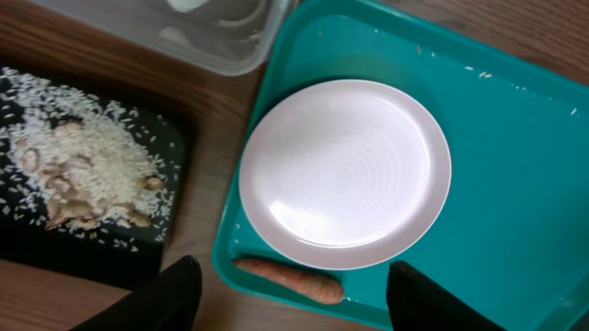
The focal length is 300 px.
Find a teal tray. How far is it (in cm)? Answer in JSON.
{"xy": [502, 251], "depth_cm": 31.6}
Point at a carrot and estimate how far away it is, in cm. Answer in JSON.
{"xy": [314, 285], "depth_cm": 31.2}
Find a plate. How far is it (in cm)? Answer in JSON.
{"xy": [346, 166], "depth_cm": 27.3}
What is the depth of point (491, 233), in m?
0.308
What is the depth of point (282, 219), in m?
0.295
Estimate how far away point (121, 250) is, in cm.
31.8
